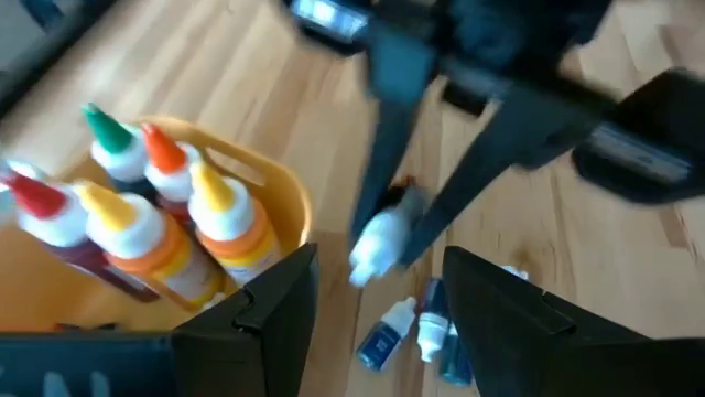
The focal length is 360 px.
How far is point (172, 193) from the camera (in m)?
0.172
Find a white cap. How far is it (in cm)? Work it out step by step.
Position in the image: (400, 315)
Opposite edges: (392, 328), (415, 301)
Size in pixels = sqrt((415 - 392)^2 + (328 - 301)^2) = 35 px
Physical size ≈ 2.3 cm
Distance = focal length * physical size / size in pixels = 360 * 2.3 / 35 = 23.7 cm
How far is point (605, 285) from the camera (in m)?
0.236
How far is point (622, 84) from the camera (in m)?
0.338
